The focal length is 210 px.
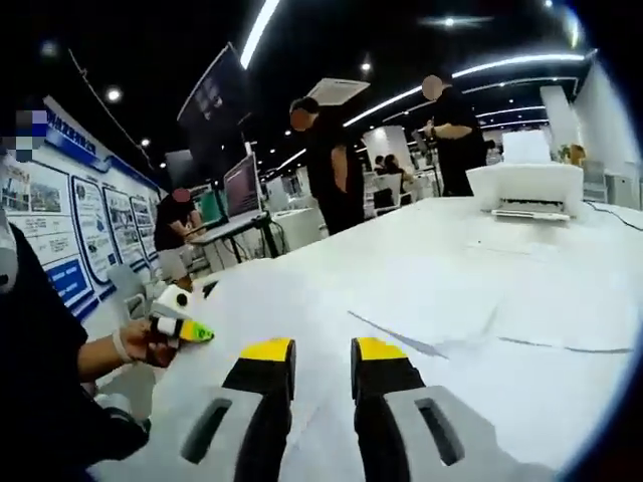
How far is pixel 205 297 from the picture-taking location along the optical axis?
0.497 m

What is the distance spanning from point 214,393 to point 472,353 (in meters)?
0.214

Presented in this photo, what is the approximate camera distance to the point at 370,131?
5.267 metres

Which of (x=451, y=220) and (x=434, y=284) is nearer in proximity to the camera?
(x=434, y=284)

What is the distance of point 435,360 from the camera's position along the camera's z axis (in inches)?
6.33

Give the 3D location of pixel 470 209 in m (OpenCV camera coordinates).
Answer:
(0.527, -0.122, 0.610)

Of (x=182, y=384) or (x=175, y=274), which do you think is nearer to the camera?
(x=182, y=384)

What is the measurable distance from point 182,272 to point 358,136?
5.327 m

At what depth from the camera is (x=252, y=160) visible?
0.723m

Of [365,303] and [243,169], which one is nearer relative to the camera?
[365,303]

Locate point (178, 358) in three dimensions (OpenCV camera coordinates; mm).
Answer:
(-231, 186, 244)

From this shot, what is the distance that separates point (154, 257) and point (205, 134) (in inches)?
129.92

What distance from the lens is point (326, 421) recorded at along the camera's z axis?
13.1cm

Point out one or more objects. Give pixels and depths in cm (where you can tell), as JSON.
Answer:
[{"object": "printer", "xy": [528, 185]}, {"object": "wall posters", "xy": [90, 226]}, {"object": "table", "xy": [422, 271], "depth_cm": 33.9}]

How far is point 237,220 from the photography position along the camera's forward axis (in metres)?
0.787

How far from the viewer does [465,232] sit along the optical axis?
0.438m

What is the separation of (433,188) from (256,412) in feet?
12.336

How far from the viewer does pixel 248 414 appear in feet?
0.146
